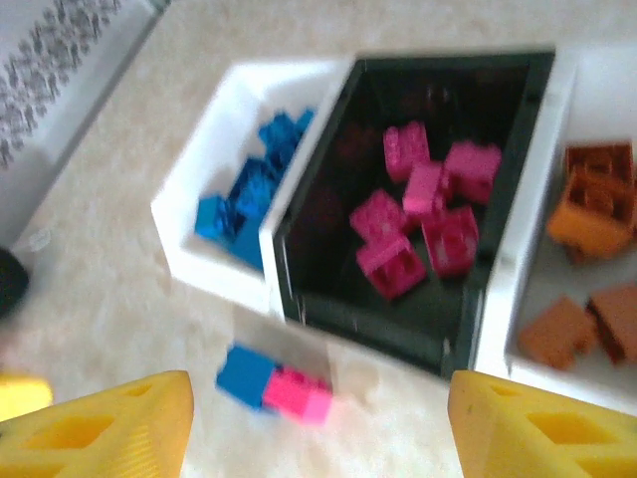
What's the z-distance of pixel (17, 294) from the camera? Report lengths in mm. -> About 441 millimetres
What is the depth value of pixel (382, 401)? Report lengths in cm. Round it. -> About 24 centimetres
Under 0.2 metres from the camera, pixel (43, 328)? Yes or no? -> No
